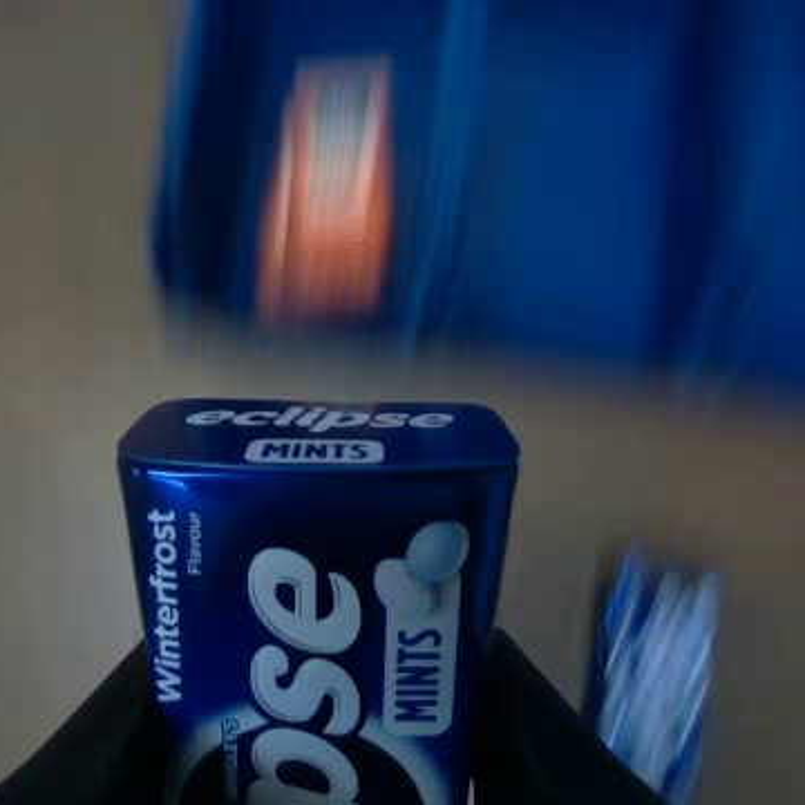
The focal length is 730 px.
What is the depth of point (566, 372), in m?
0.312
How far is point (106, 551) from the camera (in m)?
0.316
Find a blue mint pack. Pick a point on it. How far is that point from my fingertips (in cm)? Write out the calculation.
Where the fingertips would meet: at (342, 634), depth ~ 9.9 cm
Blue mint pack: at (316, 513), depth ~ 6.4 cm
Ahead = object depth - fingertip depth = 6.4 - 9.9 = -3.5 cm
Right of the fingertips ~ -0.2 cm
Down from the fingertips ~ -2.1 cm
Straight-line distance = sqrt(ahead**2 + right**2 + down**2) = sqrt((-3.5)**2 + (-0.2)**2 + (-2.1)**2) = 4.1 cm
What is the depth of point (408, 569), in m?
0.066
